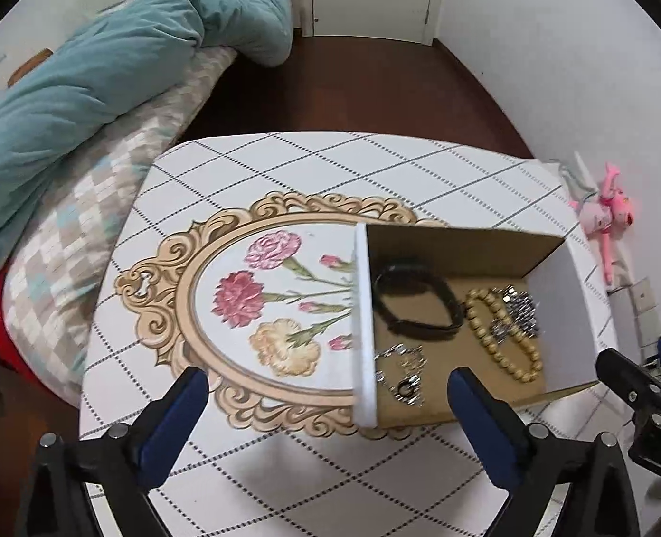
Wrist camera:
What depth does the camera see point (481, 202) at? Answer: The distance from the camera to point (481, 202) is 281 mm.
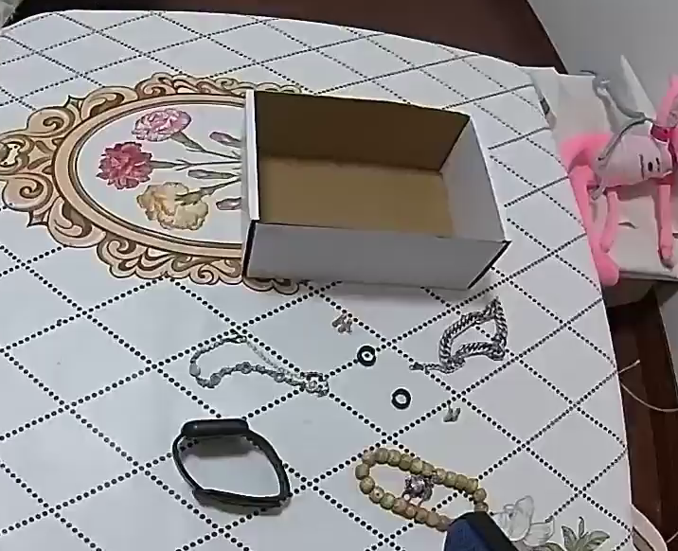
What depth does the camera see point (421, 271) at? Answer: The distance from the camera to point (421, 271) is 414 mm.
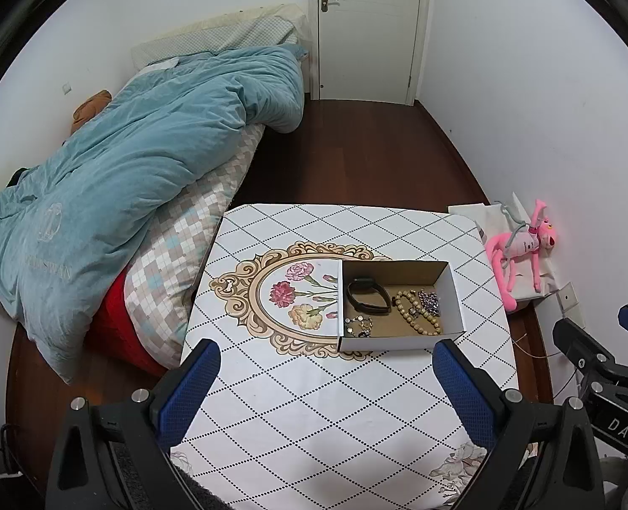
What depth does the camera see point (393, 110) at? Answer: The distance from the camera to point (393, 110) is 1873 mm.
